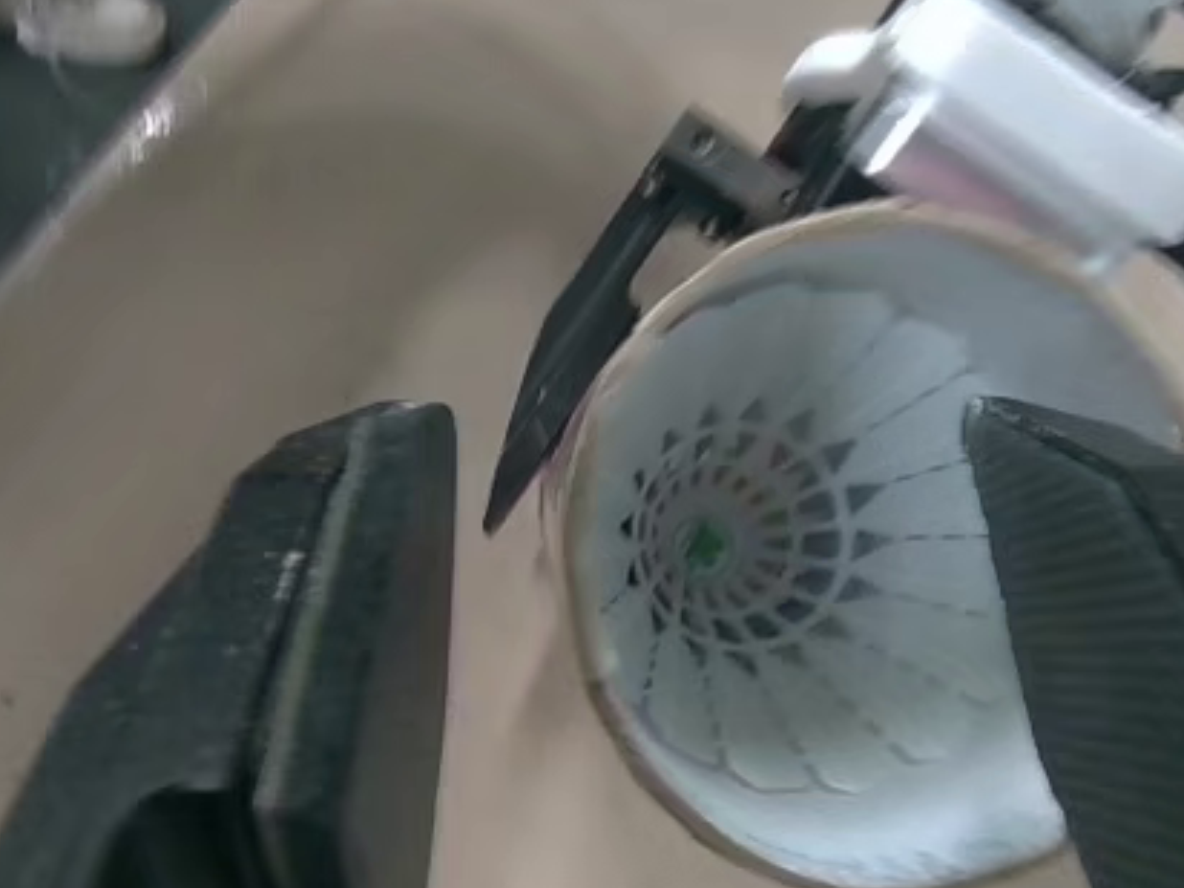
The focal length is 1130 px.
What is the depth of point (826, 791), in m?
0.130
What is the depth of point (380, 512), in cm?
7.2
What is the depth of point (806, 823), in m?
0.122
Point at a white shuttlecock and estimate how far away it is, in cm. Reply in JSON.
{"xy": [785, 593], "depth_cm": 17.1}
